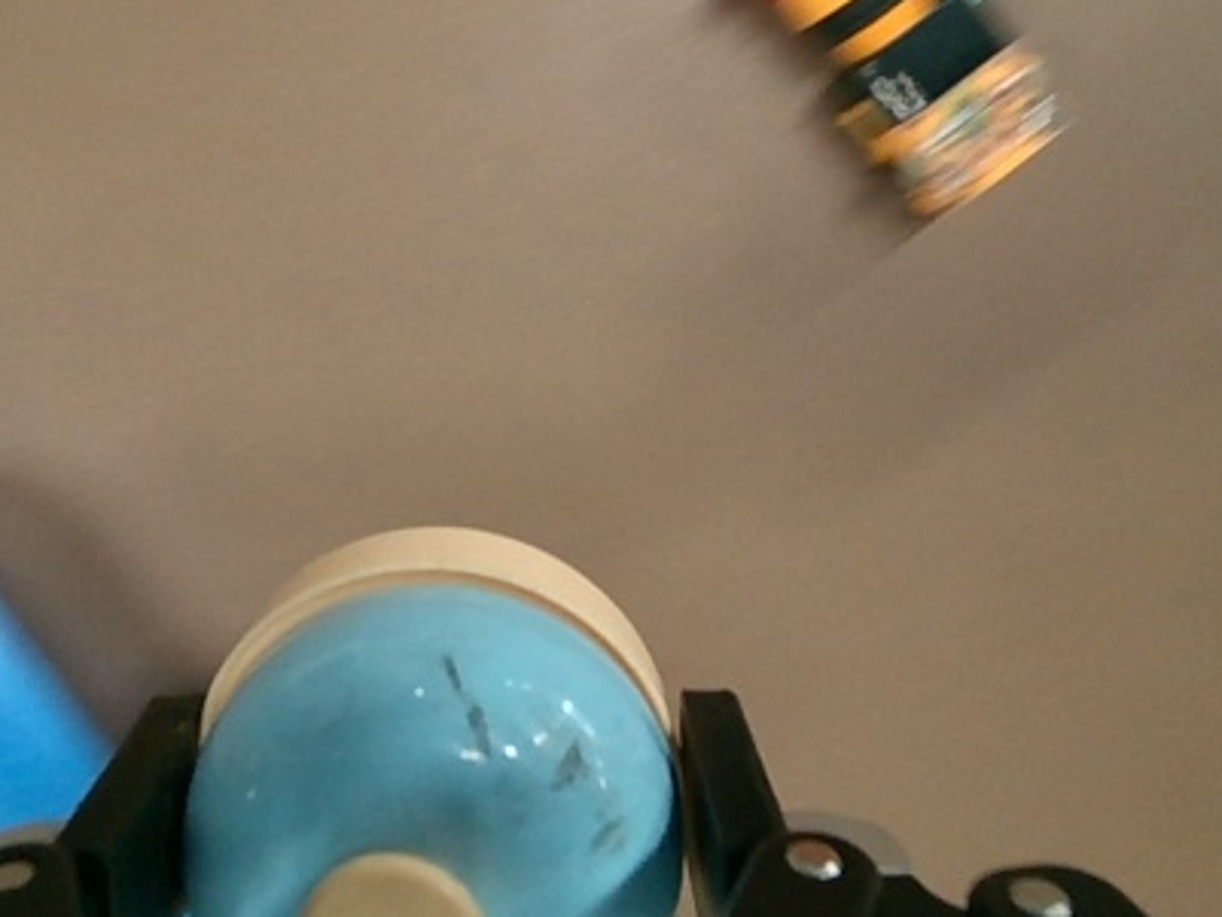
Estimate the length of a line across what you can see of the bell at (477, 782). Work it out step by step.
Real span: about 5.5 cm
Edges: (193, 782), (678, 782)
Span in pixels = 678 - 193 = 485 px
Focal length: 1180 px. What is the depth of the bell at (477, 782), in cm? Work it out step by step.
Distance from the camera = focal length * real span / span in pixels = 1180 * 5.5 / 485 = 13.4 cm
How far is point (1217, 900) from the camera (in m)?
0.30
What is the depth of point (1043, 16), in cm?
29.2
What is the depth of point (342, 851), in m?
0.12
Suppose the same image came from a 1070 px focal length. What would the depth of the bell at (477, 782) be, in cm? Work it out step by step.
Distance from the camera = focal length * real span / span in pixels = 1070 * 5.5 / 485 = 12.1 cm
